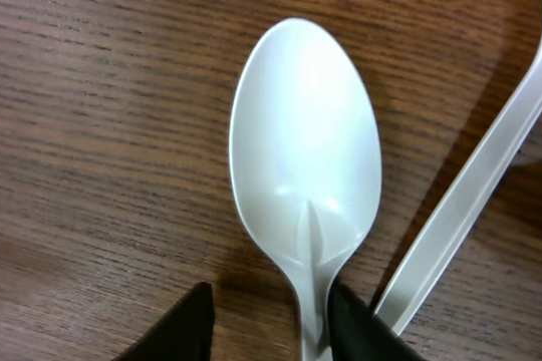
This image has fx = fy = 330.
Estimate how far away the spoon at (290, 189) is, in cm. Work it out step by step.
Physical span ≈ 3.7 cm
Edge pixels: (233, 189), (379, 189)
Apparent span = 379 − 233 = 146 px
Depth = focal length × physical span ÷ apparent span = 330 × 3.7 ÷ 146 = 8.4 cm
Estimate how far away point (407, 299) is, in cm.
9.5
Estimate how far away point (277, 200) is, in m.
0.085
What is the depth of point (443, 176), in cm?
9.1
